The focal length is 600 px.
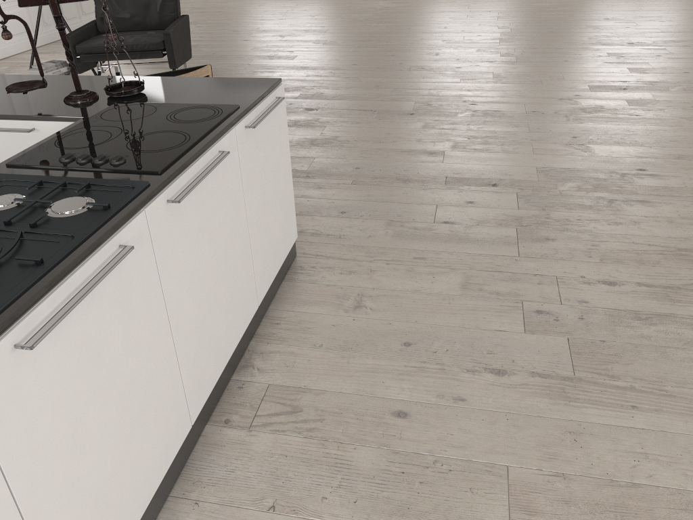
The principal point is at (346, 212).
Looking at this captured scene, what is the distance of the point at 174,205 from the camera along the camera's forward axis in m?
1.68

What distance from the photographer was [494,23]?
8.21m

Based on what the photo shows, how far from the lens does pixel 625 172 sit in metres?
3.69

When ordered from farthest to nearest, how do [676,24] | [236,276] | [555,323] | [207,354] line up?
[676,24]
[555,323]
[236,276]
[207,354]

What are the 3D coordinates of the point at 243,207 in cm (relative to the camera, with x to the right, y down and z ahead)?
(-38, -2, 220)

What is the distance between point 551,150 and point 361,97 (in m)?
1.89

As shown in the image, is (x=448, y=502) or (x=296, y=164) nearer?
(x=448, y=502)

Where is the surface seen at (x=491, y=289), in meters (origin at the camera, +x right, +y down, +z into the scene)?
(0.64, 0.34, 2.64)

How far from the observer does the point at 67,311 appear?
1195 millimetres

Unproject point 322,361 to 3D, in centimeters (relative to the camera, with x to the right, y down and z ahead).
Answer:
(-9, 57, 227)

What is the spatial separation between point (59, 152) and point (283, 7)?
9.05 meters

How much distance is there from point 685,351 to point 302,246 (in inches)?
68.1

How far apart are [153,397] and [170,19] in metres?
5.17

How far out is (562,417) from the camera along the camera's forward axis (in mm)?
1980

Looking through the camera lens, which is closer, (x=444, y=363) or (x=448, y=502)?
(x=448, y=502)

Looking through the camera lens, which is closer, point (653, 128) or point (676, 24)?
point (653, 128)

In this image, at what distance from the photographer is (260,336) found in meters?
2.42

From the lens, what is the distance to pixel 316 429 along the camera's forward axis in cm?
198

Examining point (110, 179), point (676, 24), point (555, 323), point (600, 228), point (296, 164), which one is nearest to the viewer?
point (110, 179)

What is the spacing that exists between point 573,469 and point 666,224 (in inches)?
69.5

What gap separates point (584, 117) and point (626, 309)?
2510 millimetres

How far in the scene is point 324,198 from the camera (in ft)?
11.6

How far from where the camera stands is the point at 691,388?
2.07 m
